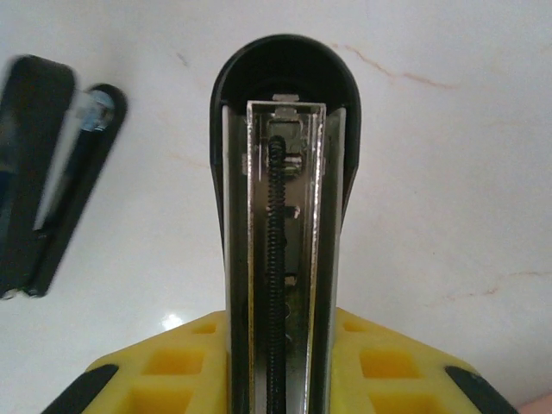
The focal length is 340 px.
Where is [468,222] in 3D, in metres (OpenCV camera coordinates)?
(0.100, 0.008, 0.173)

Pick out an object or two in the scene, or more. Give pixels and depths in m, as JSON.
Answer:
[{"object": "stapler", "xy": [280, 216], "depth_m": 0.061}]

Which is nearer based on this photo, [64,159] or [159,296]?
[159,296]

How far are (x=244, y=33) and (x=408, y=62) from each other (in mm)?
103

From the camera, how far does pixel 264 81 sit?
0.064 m

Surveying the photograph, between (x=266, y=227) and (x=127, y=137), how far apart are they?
200 mm

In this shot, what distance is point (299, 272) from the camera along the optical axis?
0.067 meters

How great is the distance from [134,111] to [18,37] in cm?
13.1

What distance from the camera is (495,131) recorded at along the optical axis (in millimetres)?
175

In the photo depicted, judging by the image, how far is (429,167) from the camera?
18.1 cm

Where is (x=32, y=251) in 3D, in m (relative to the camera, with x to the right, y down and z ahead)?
(-0.155, 0.028, 0.215)

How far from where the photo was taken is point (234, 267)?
6.4cm

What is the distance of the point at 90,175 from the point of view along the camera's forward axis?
0.751 feet

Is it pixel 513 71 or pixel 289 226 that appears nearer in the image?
pixel 289 226

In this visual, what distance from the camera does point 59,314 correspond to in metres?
0.228

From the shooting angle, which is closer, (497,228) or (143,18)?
(497,228)

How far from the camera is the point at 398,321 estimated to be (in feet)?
0.578

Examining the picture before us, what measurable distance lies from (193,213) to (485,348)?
17.4 cm
